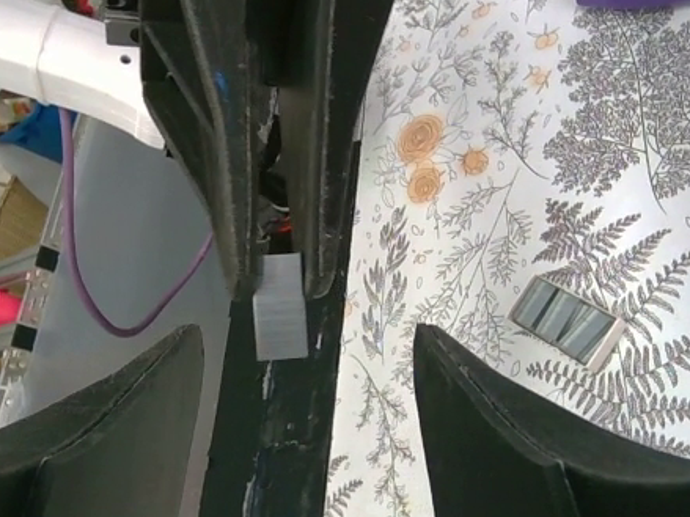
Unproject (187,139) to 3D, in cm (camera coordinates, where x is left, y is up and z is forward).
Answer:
(4.5, 3.4, 17.2)

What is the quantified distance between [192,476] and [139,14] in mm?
403

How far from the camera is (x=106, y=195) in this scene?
77.2cm

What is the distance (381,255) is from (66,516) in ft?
1.244

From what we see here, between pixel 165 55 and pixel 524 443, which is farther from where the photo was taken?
pixel 165 55

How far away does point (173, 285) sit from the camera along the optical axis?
598 mm

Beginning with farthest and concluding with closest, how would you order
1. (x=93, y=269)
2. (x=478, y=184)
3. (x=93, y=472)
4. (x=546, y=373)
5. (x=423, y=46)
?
(x=93, y=269)
(x=423, y=46)
(x=478, y=184)
(x=546, y=373)
(x=93, y=472)

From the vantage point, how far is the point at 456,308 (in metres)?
0.386

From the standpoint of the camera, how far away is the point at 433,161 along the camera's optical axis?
44.2cm

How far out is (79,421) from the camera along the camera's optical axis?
84 mm

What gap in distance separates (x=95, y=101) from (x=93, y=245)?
1.306ft

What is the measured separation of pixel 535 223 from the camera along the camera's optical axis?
373 millimetres

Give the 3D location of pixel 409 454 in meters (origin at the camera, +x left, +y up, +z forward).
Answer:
(-0.038, -0.117, 0.371)

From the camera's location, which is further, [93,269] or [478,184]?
[93,269]

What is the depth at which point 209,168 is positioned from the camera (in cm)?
15.8

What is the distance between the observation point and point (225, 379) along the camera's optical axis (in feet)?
1.636

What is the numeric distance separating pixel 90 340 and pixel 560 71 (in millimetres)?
543

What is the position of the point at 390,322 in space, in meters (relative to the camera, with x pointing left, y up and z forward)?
(-0.030, -0.043, 0.414)

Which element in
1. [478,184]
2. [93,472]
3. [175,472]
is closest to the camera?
[93,472]

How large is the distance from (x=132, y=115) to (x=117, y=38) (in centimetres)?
22.1

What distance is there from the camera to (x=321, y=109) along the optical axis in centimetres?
14.2

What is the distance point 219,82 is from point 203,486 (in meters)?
0.406

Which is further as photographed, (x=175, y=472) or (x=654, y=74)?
(x=654, y=74)
